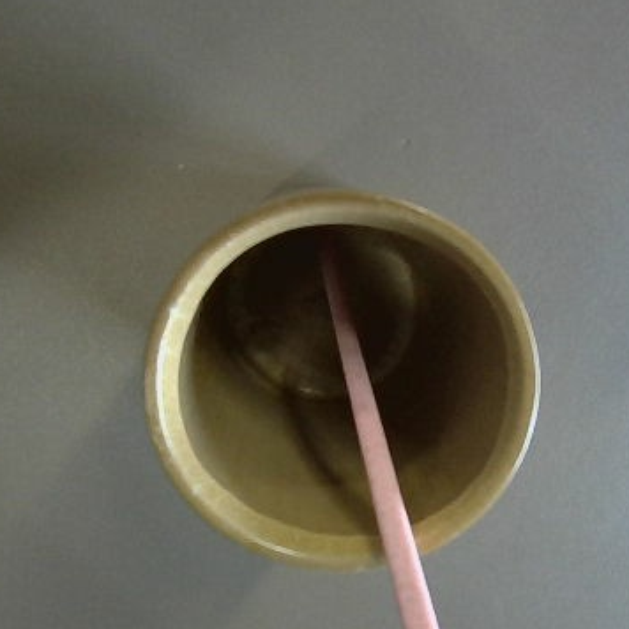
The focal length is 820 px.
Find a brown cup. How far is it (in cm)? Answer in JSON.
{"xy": [426, 301], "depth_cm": 27.8}
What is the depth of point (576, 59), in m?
0.281
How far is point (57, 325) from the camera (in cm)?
29.2
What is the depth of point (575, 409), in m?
0.310
